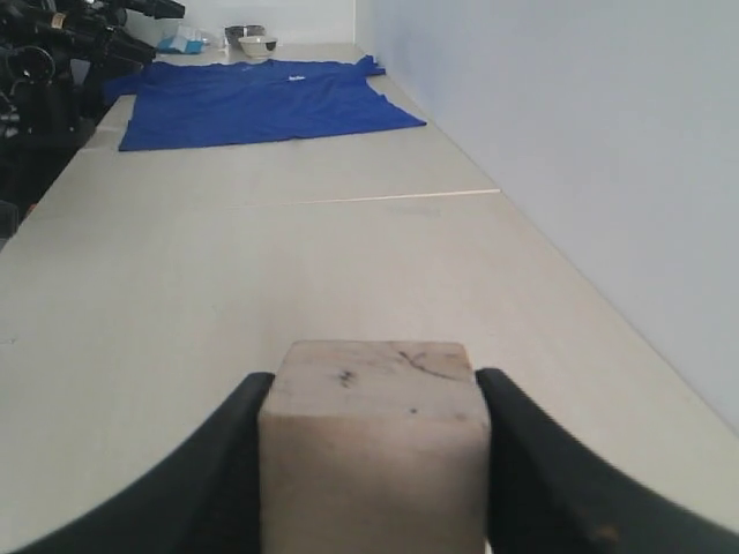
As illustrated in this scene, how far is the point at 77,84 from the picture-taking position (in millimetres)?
1330

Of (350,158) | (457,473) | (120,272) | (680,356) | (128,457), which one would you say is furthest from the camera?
(350,158)

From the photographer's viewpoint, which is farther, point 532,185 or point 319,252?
point 532,185

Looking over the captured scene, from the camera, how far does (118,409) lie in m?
0.49

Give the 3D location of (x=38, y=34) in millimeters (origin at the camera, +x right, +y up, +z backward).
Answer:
(-568, 383, -992)

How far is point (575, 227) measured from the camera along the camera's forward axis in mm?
695

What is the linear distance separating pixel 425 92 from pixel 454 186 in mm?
411

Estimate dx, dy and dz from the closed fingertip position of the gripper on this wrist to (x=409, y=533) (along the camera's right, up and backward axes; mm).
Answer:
(6, -15, 19)

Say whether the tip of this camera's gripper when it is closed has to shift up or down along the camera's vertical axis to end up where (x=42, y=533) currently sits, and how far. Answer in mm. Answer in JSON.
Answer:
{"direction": "down", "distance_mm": 154}

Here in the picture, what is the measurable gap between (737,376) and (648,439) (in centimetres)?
9.1

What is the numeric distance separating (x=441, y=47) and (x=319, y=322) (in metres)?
0.74

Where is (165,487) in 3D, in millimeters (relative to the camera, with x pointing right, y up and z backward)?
(-27, -31, -76)

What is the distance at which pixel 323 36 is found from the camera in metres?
2.02

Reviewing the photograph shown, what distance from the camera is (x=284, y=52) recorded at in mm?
1873

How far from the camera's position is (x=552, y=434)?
0.09 meters

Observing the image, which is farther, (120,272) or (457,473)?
(120,272)

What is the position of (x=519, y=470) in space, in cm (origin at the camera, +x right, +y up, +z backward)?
(2.3, -3.3, -8.8)

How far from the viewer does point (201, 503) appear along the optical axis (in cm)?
7.2

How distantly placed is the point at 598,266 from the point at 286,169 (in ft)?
1.77

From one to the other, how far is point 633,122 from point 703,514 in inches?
14.15

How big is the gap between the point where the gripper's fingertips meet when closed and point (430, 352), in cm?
1.8

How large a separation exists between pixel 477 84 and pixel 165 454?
760 mm

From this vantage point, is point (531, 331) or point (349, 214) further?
point (349, 214)

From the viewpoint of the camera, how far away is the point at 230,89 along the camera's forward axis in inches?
56.20

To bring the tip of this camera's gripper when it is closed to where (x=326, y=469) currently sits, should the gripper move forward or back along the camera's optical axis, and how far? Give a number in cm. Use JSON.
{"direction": "back", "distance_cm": 1.9}

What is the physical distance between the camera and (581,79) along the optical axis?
2.165ft

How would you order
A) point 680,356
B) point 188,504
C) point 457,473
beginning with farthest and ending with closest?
point 680,356
point 457,473
point 188,504
